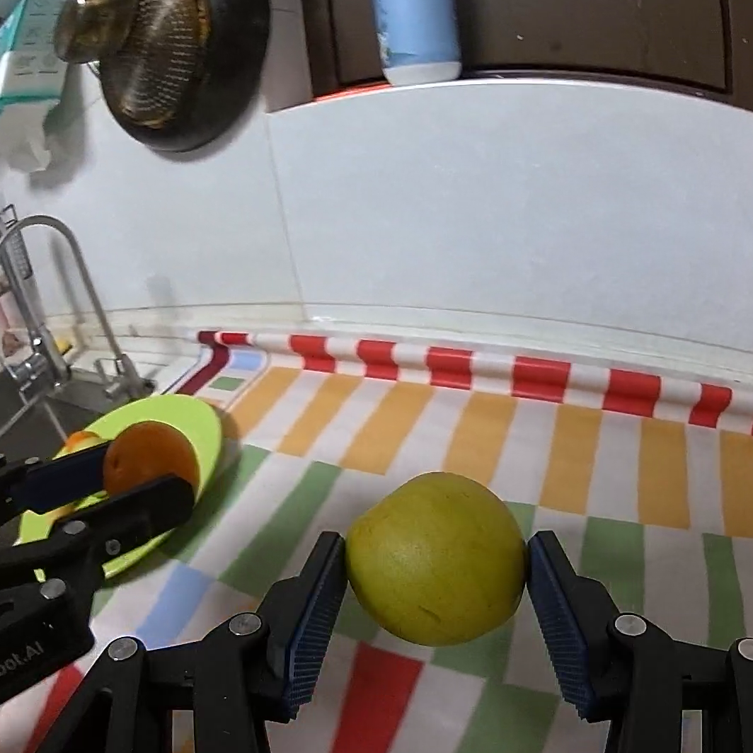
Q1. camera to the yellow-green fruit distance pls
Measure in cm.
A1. 10.0 cm.

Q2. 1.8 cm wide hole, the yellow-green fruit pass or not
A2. No.

